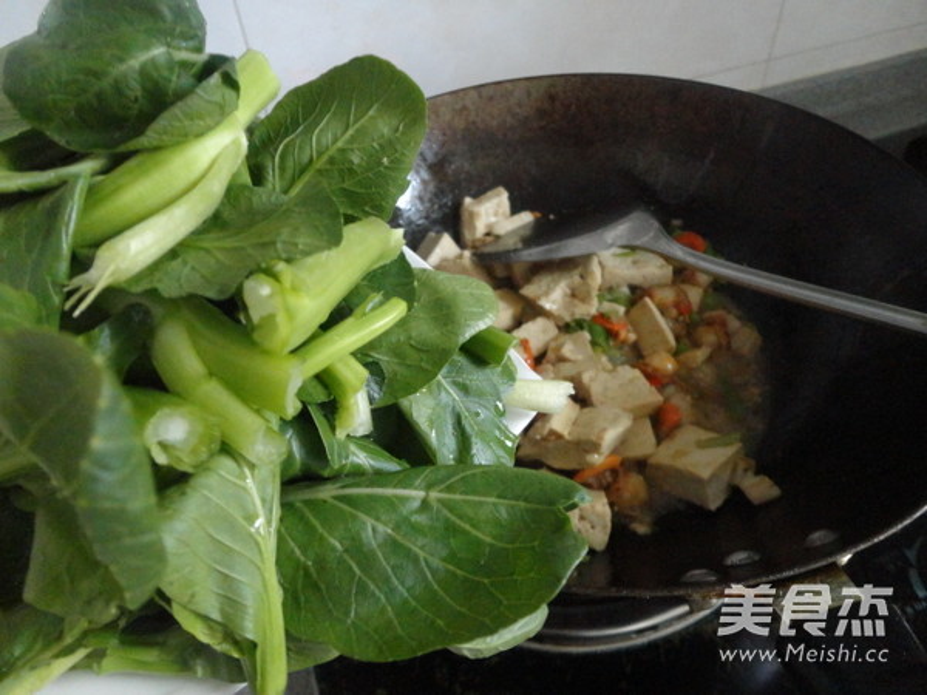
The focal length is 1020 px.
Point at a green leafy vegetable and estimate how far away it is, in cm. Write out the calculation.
Location: (422, 555)
Endpoints: (283, 579), (570, 530)
Size in the image = sqrt((570 - 283)^2 + (579 - 530)^2) = 291 px
Real size ≈ 11.0 cm
Distance = focal length * real size / size in the image = 1020 * 11.0 / 291 = 38.6 cm
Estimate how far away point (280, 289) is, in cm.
35.0
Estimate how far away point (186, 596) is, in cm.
34.5
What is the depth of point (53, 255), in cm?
34.3
